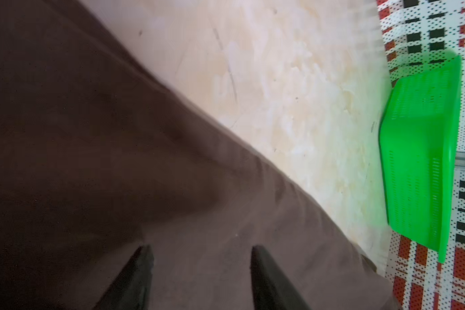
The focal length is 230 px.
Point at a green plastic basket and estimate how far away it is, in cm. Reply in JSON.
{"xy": [419, 128], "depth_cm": 38.5}
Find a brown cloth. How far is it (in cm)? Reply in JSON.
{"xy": [46, 161], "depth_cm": 8.4}
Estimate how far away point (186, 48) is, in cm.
12.9
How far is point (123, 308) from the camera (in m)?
0.065
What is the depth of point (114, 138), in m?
0.100
